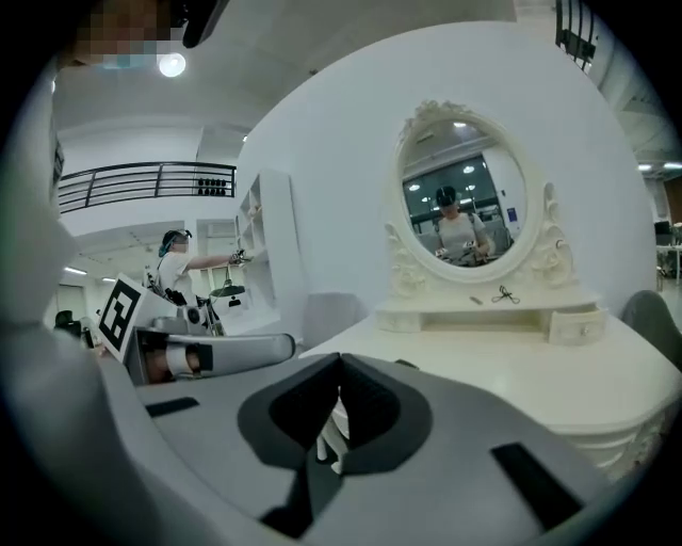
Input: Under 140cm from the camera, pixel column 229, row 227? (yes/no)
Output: no
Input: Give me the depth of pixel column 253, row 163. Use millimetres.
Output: about 1903mm
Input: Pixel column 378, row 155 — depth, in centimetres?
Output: about 63.2cm
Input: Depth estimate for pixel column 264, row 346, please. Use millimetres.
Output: about 118mm
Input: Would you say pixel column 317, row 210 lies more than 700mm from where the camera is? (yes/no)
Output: yes
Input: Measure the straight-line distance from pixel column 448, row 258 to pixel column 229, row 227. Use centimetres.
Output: about 375.1cm
